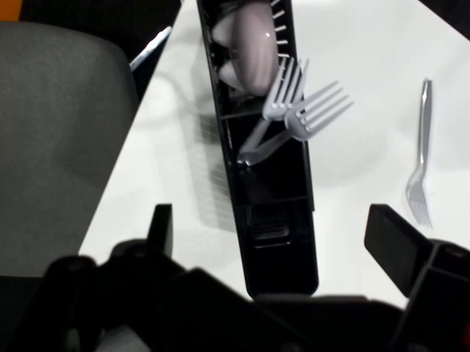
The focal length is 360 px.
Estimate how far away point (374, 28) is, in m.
0.34
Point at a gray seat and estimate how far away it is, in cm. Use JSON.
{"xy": [11, 97], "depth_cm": 64.0}
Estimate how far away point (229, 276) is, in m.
0.46
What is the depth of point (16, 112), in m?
0.65
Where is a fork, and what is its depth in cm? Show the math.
Location: (307, 121)
Opposite edges: (285, 114), (304, 141)
Apparent size = sqrt((304 - 285)^2 + (141 - 114)^2) = 33 px
Physical size ≈ 2.4 cm
Depth = focal length * physical size / apparent size = 360 * 2.4 / 33 = 26.2 cm
